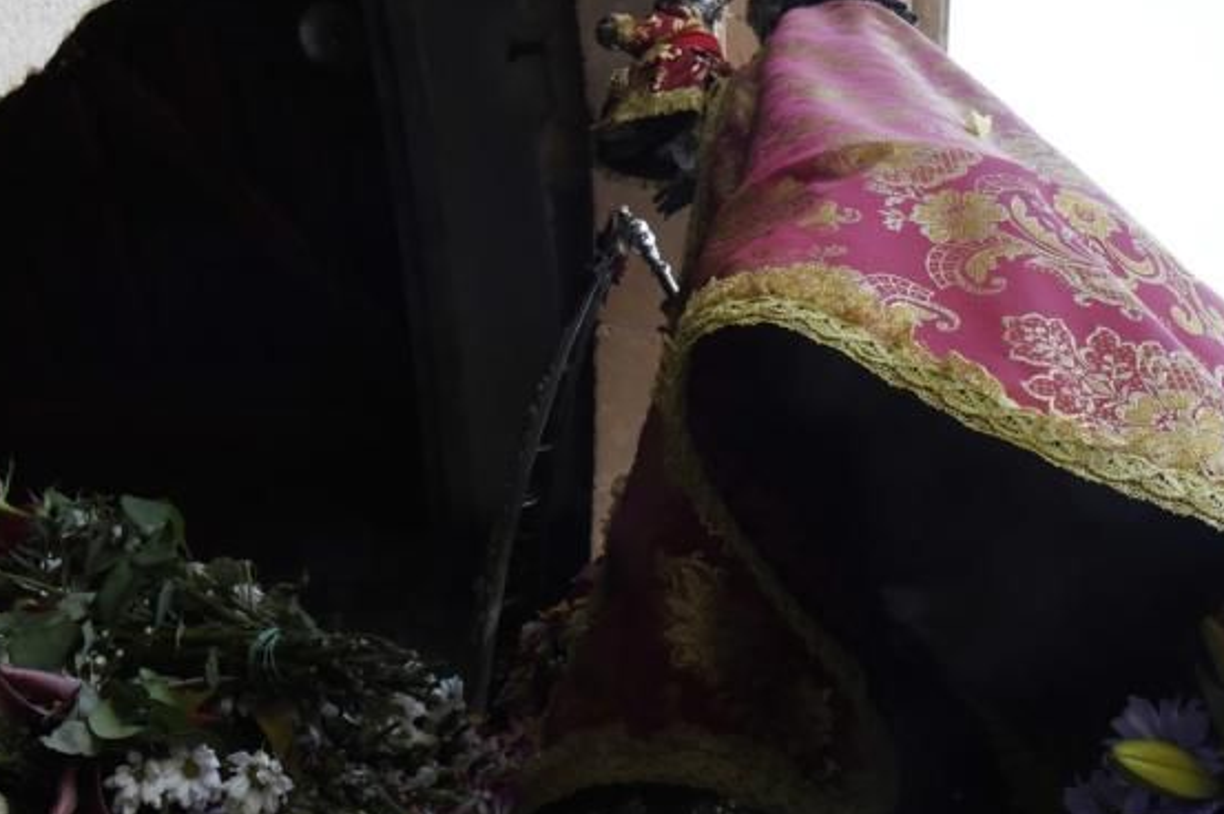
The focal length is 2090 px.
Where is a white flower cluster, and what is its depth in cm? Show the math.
Location: (200, 784)
Edges: (105, 784), (293, 786)
Size in pixels = sqrt((293 - 105)^2 + (786 - 784)^2) = 188 px
Real size: about 13.1 cm
Depth = focal length * real size / size in pixels = 2090 * 13.1 / 188 = 145.6 cm
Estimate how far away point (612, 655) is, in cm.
178.6
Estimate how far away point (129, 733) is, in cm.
145.1
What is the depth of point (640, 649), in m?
1.773
